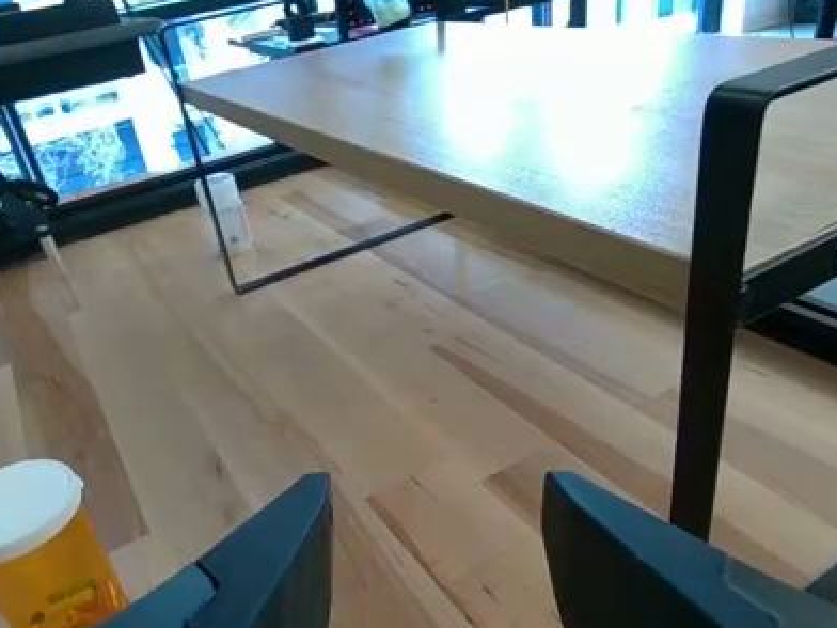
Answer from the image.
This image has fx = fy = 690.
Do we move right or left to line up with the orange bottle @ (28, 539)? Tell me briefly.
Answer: Hmm, left.
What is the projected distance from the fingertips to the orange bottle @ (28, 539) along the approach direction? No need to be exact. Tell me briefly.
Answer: Around 9 centimetres forward.
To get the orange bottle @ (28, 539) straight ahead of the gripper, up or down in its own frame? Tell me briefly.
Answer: Go down.
